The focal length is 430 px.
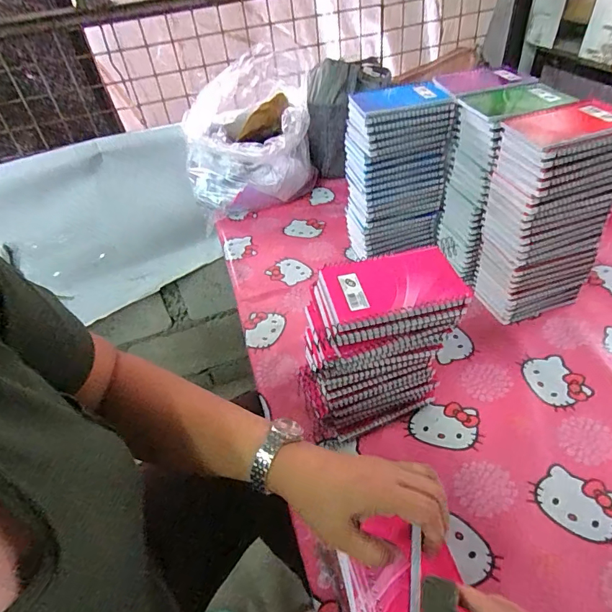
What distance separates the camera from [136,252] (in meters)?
1.130

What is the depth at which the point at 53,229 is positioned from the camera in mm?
1044

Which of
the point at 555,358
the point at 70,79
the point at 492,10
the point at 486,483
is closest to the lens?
the point at 486,483

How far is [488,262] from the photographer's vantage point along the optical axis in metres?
0.645

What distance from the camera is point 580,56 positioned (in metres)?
1.029

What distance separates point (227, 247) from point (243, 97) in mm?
399

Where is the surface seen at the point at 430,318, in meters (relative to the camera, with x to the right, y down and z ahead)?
(0.121, 0.012, 0.417)

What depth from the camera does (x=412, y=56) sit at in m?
1.094

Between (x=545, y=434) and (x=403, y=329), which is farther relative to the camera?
(x=545, y=434)

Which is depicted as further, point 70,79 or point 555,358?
point 70,79

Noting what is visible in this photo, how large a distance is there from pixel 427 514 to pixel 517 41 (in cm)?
133.2

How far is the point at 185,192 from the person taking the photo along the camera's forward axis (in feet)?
3.504

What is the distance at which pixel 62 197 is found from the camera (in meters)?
1.018

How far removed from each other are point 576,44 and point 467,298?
1102 millimetres

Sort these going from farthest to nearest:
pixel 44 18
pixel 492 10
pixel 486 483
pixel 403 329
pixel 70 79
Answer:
pixel 492 10 → pixel 70 79 → pixel 44 18 → pixel 486 483 → pixel 403 329

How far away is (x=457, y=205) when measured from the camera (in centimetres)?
68.5

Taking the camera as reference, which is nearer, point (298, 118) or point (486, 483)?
point (486, 483)

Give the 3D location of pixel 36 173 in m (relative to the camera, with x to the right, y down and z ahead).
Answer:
(-0.614, -0.302, 0.977)

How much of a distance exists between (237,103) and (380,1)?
0.403 meters

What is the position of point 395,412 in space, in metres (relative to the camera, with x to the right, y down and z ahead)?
(0.113, 0.135, 0.544)

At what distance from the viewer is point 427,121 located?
61.3cm

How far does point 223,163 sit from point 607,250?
0.764m

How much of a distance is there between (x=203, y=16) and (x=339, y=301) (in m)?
0.809
